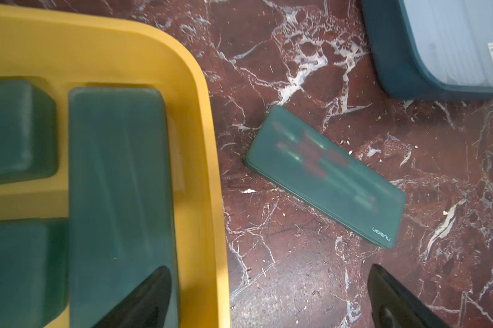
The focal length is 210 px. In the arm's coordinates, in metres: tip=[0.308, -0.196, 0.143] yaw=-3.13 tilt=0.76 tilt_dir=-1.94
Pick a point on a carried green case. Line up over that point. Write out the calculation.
Carried green case: pixel (291, 155)
Going straight down, the gripper lands at: (225, 236)
Gap right in the picture: about 0.062 m
Gap up in the picture: about 0.078 m
Picture right, in the arm's axes = (cos(yaw), sin(yaw)) = (cos(-3.13), sin(-3.13)) = (-1.000, -0.012)
Picture up, in the arm's axes = (-sin(yaw), cos(yaw)) = (0.012, -1.000)
Move = gap right * picture right + gap up * picture up = 0.062 * (-1.000, -0.012) + 0.078 * (0.012, -1.000) = (-0.061, -0.079) m
Target = tip + move = (0.308, -0.196) + (-0.061, -0.079) = (0.247, -0.275) m
Length of the move = sqrt((-0.061)^2 + (-0.079)^2) = 0.100 m
Already lined up (within 0.02 m)? 0.100 >= 0.02, so no
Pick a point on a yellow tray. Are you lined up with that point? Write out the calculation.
Yellow tray: pixel (66, 51)
Going straight down, the gripper lands at: (225, 236)
Gap right in the picture: about -0.130 m
Gap up in the picture: about 0.132 m
Picture right, in the arm's axes = (cos(yaw), sin(yaw)) = (cos(-3.13), sin(-3.13)) = (-1.000, -0.012)
Picture up, in the arm's axes = (-sin(yaw), cos(yaw)) = (0.012, -1.000)
Move = gap right * picture right + gap up * picture up = -0.130 * (-1.000, -0.012) + 0.132 * (0.012, -1.000) = (0.132, -0.130) m
Target = tip + move = (0.308, -0.196) + (0.132, -0.130) = (0.440, -0.326) m
Length of the move = sqrt(0.132^2 + (-0.130)^2) = 0.185 m
Lined up (within 0.02 m)? 0.185 >= 0.02, so no
